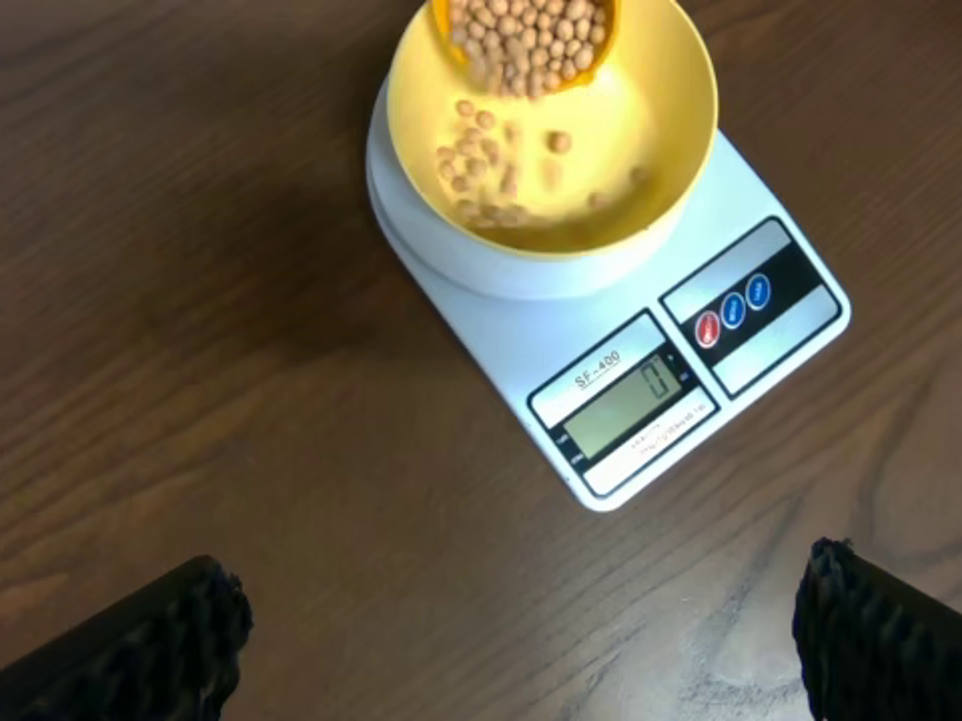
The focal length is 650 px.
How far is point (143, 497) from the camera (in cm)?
29.2
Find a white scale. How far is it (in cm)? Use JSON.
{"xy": [626, 367], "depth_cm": 28.3}
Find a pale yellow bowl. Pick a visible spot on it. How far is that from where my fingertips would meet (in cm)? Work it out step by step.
Where the fingertips would meet: pixel (515, 591), depth ≈ 9.5 cm
Pale yellow bowl: pixel (640, 119), depth ≈ 27.7 cm
Ahead = object depth − fingertip depth = 27.7 − 9.5 = 18.2 cm
Right of the fingertips ≈ 5.1 cm
Down from the fingertips ≈ -13.7 cm
Total distance = √(ahead² + right² + down²) = √(18.2² + 5.1² + (-13.7)²) = 23.3 cm
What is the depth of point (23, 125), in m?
0.318
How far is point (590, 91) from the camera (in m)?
0.279
